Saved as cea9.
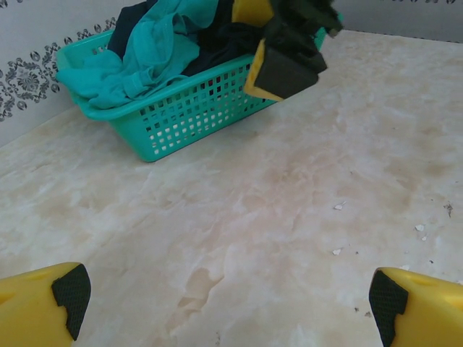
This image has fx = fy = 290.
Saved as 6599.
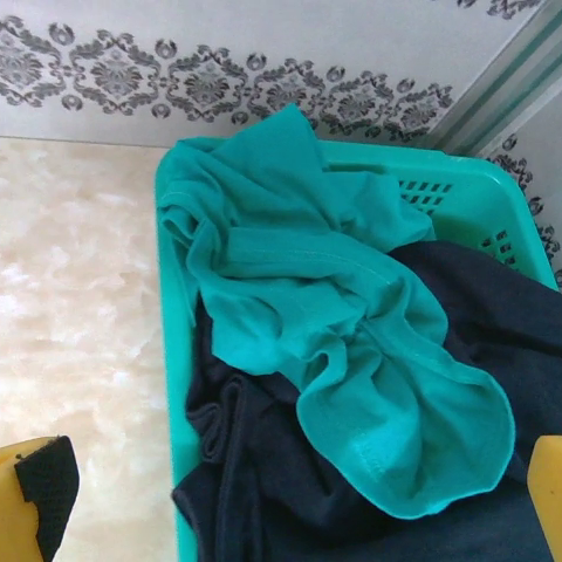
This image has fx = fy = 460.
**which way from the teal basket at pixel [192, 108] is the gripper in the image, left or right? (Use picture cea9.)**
Right

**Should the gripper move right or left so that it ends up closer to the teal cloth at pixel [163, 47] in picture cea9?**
Left

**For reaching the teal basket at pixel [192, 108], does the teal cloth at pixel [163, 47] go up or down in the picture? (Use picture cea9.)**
Down

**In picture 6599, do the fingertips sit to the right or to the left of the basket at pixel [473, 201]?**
Left

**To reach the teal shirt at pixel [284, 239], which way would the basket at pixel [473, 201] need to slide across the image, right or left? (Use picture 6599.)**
Left

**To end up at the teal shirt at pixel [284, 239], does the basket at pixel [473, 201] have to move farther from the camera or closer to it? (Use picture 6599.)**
Closer

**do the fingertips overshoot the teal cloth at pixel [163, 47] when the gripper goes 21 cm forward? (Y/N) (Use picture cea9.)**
N

